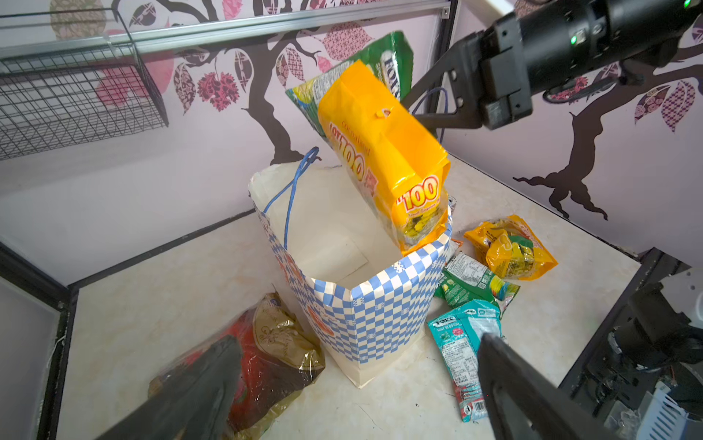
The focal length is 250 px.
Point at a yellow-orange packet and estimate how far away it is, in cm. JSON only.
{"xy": [396, 161], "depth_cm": 18.5}
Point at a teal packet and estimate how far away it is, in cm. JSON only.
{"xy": [457, 330], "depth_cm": 44.7}
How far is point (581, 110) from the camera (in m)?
0.626
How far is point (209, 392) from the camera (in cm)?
7.9
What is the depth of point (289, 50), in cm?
60.4
